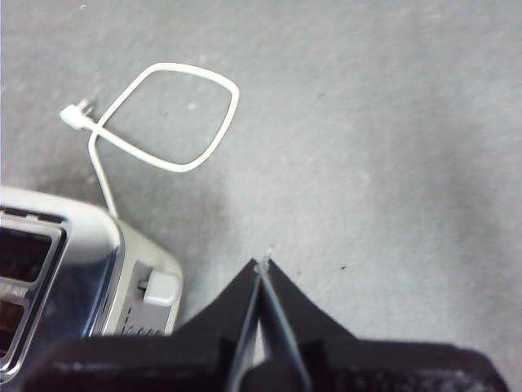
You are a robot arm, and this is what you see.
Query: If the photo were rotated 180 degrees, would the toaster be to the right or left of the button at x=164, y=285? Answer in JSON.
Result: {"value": "right"}
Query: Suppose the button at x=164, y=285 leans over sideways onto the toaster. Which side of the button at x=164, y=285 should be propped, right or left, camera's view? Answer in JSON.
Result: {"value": "left"}
